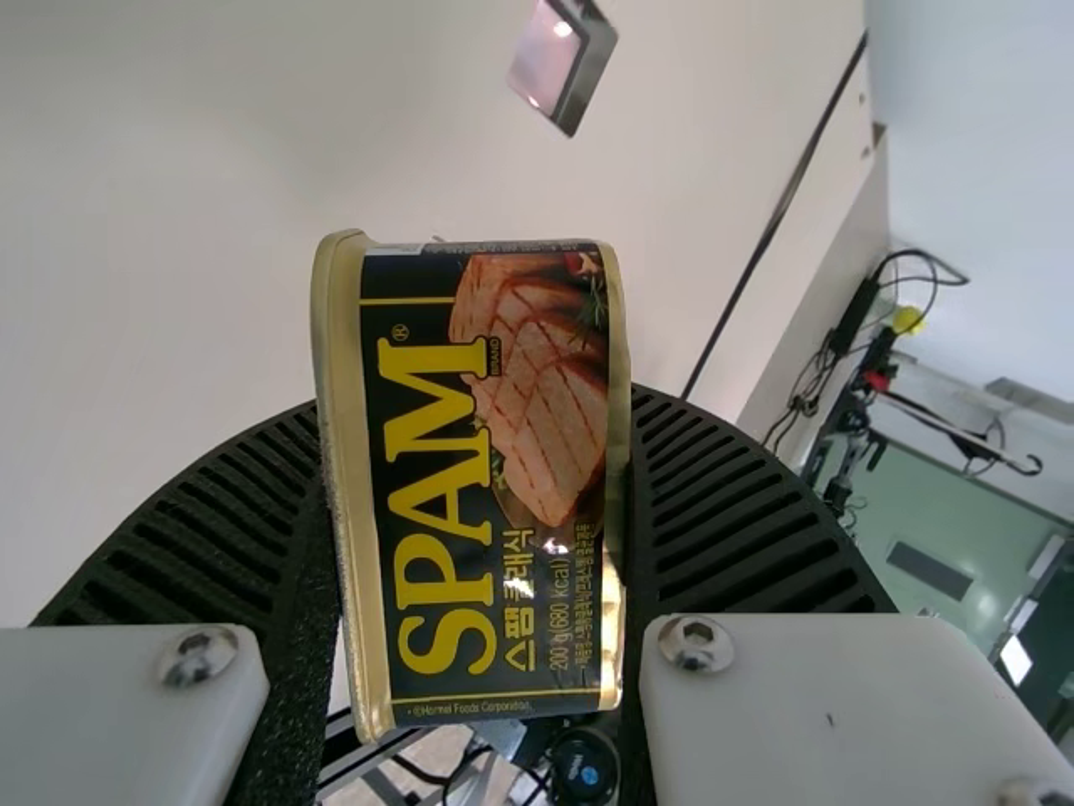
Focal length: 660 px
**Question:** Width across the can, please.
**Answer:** approx. 4.7 cm

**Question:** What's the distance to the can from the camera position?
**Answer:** approx. 10.1 cm

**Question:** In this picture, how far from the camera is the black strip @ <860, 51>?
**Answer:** approx. 59.4 cm

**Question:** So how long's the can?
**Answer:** approx. 8.1 cm

